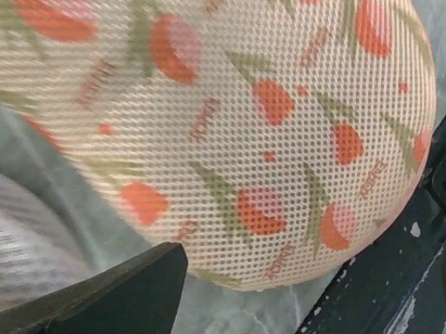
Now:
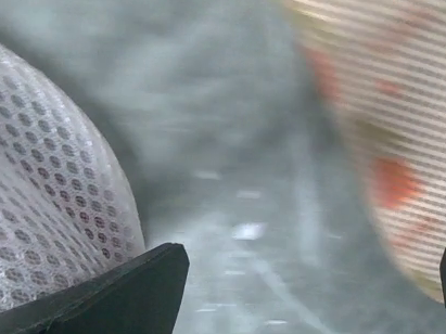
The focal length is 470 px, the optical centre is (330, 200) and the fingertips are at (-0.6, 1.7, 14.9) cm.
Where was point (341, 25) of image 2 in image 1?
[35, 91]
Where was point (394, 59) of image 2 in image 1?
[97, 105]
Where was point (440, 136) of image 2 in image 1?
[167, 154]
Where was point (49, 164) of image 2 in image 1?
out of view
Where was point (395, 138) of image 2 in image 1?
[129, 166]
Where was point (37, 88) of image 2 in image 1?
out of view
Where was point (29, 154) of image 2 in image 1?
out of view
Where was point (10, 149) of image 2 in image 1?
out of view
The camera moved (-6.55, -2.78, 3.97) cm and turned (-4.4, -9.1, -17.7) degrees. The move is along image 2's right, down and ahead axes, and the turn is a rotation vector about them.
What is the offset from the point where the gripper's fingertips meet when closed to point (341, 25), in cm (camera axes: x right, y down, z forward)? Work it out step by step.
Same point in image 1: (35, 91)
Lens distortion: small
With the camera's turn undone = (35, 91) rotated by (4.4, 9.1, 17.7) degrees = (172, -8)
Disparity in x = 172 − 341 = -169 px
Pixels from centre = 172 − 330 = -158 px
Depth = (focal length × move right − pixels from centre × move ahead) / disparity = (470 × (-6.55) − (-158) × 3.97) / (-169) = (-3078.5 − (-627.26)) / (-169) = -2451.24 / (-169) = 14.5 cm
Right of the camera = (x − centre x) × depth / focal length = (341 − 330) × 14.5 / 470 = 0.3 cm
Down from the camera = (y − centre y) × depth / focal length = (25 − 200) × 14.5 / 470 = -5.4 cm
From the fingertips = (right, down, depth) − fingertips = (0.3, -5.4, 14.5) − (-0.6, 1.7, 14.9) = (0.9, -7.1, -0.4) cm
Is that point where the fingertips would close? no
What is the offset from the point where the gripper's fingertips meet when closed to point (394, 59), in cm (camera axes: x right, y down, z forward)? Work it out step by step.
Same point in image 1: (97, 105)
Lens distortion: small
With the camera's turn undone = (97, 105) rotated by (4.4, 9.1, 17.7) degrees = (222, 20)
Disparity in x = 222 − 394 = -172 px
Pixels from centre = 222 − 330 = -108 px
Depth = (focal length × move right − pixels from centre × move ahead) / disparity = (470 × (-6.55) − (-108) × 3.97) / (-172) = (-3078.5 − (-428.76)) / (-172) = -2649.74 / (-172) = 15.4 cm
Right of the camera = (x − centre x) × depth / focal length = (394 − 330) × 15.4 / 470 = 2.1 cm
Down from the camera = (y − centre y) × depth / focal length = (59 − 200) × 15.4 / 470 = -4.6 cm
From the fingertips = (right, down, depth) − fingertips = (2.1, -4.6, 15.4) − (-0.6, 1.7, 14.9) = (2.7, -6.3, 0.5) cm
Is that point where the fingertips would close? no
